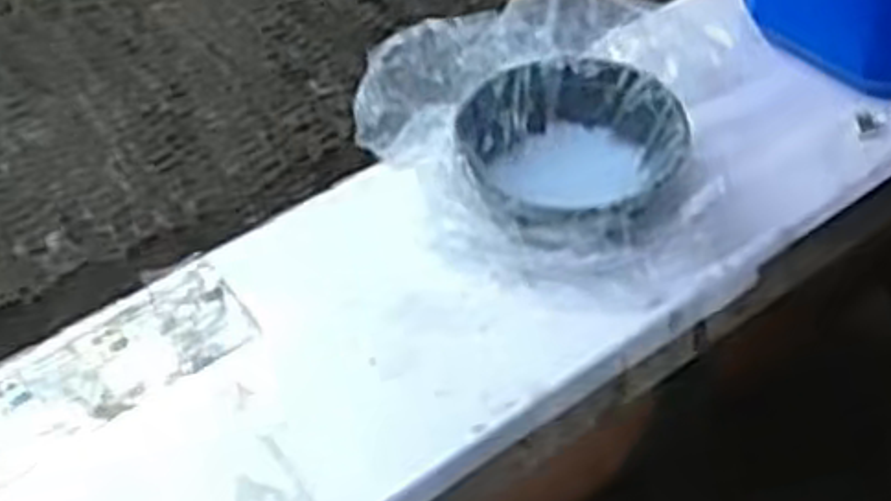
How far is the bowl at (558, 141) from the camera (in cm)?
93.3
